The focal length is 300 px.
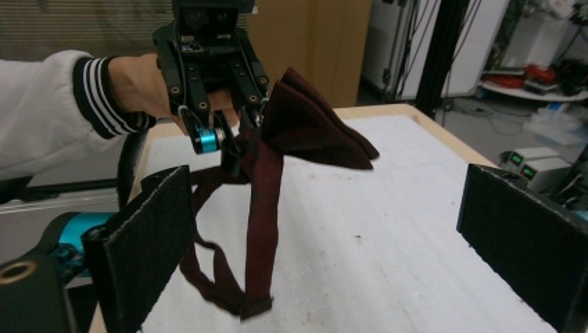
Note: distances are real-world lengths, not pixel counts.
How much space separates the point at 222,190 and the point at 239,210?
4.8cm

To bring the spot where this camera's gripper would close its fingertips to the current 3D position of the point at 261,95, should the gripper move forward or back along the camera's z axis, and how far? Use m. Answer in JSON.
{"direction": "forward", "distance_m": 0.110}

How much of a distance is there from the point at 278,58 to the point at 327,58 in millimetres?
340

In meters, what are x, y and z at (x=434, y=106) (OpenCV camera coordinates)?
(0.681, -0.289, 1.454)

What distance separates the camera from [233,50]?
22.8 cm

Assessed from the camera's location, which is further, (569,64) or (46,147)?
(569,64)

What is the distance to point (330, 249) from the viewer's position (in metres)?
0.338

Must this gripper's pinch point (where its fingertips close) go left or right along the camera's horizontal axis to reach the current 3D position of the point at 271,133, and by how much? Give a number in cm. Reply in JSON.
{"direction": "left", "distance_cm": 1.9}

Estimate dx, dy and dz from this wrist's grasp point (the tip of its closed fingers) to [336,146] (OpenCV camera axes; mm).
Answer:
(7, -14, 4)

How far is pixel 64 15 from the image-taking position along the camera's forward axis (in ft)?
5.916

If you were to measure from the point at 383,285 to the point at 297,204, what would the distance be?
14.6 cm

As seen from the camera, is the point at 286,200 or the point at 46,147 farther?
the point at 286,200

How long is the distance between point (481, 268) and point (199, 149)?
31.8 centimetres

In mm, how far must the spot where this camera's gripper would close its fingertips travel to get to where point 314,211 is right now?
281

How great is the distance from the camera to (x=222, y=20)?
0.731 ft

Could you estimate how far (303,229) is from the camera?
36.1cm

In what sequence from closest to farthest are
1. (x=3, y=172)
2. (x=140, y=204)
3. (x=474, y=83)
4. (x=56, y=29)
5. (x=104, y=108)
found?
(x=140, y=204) → (x=104, y=108) → (x=3, y=172) → (x=56, y=29) → (x=474, y=83)

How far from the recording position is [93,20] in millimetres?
1856

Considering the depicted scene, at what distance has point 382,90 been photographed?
2.353 metres

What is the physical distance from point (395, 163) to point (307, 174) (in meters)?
0.150

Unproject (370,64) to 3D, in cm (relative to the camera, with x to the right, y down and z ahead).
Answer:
(63.1, -83.2, 247.0)

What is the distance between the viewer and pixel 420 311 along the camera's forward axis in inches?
11.01

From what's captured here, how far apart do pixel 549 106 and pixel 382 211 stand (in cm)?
296.0

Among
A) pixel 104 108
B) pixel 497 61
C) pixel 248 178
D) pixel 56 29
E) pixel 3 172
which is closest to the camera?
pixel 248 178

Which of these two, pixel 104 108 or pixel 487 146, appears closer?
pixel 104 108

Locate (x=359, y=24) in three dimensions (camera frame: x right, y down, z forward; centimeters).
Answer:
(42.6, -91.6, 194.2)

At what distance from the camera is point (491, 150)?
1.961 metres
